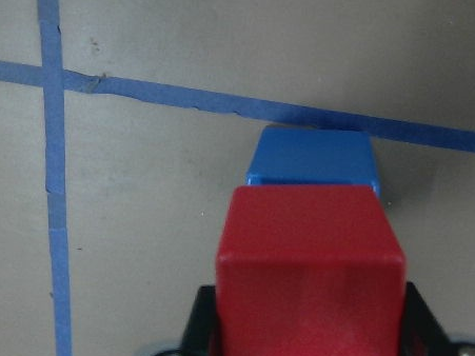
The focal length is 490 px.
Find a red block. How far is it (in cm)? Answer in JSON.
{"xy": [312, 257], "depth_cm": 13.1}
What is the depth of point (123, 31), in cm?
21.7
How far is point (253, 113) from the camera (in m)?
0.224
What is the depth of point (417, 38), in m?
0.205
